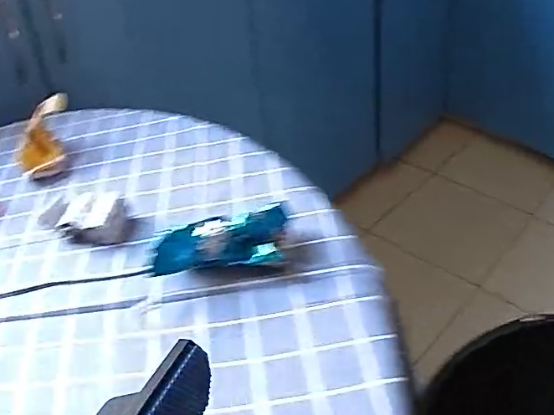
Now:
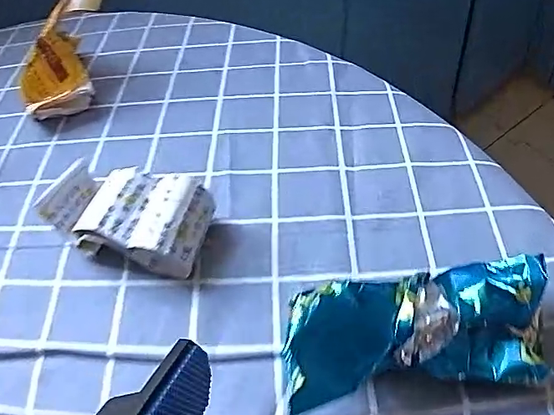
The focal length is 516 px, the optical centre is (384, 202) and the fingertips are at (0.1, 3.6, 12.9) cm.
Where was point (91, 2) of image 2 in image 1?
[60, 105]
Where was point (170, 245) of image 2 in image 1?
[106, 227]
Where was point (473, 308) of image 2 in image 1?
[240, 227]
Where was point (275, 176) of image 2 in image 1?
[169, 191]
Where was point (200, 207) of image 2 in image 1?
[120, 207]
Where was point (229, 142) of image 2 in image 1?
[145, 178]
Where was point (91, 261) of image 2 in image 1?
[70, 243]
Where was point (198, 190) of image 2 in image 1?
[124, 198]
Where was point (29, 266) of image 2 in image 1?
[37, 250]
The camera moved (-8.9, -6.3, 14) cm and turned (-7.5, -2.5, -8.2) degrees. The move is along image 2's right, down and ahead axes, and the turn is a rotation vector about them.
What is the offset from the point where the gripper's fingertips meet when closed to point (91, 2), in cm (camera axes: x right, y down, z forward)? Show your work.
Same point in image 1: (60, 105)
Lens distortion: too large to triangulate
Estimated depth ≈ 22.0 cm
Right of the camera ≈ -15.1 cm
Down from the camera ≈ -10.4 cm
From the fingertips = (right, down, depth) - fingertips = (-15.1, -10.4, 22.0) - (0.1, 3.6, 12.9) = (-15.2, -14.0, 9.1) cm
Is that point where the fingertips would close? no
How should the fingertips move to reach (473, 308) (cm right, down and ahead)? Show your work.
Same point in image 1: (240, 227)
Lens distortion: small
Without the rotation = (240, 227) rotated by (7.5, 2.5, 8.2) degrees = (266, 141)
Shift in x = 266 - 473 = -207 px
Pixels from centre = 266 - 384 = -118 px
Depth = (focal length · move right - pixels from centre · move ahead) / shift = (516 · (-8.9) - (-118) · 14) / (-207) = (-4592.4 - (-1652)) / (-207) = -2940.4 / (-207) = 14.2 cm
Right of the camera = (x - centre x) · depth / focal length = (473 - 384) · 14.2 / 516 = 2.4 cm
Down from the camera = (y - centre y) · depth / focal length = (308 - 202) · 14.2 / 516 = 2.9 cm
From the fingertips = (right, down, depth) - fingertips = (2.4, 2.9, 14.2) - (0.1, 3.6, 12.9) = (2.3, -0.7, 1.3) cm
Is that point where the fingertips would close? maybe
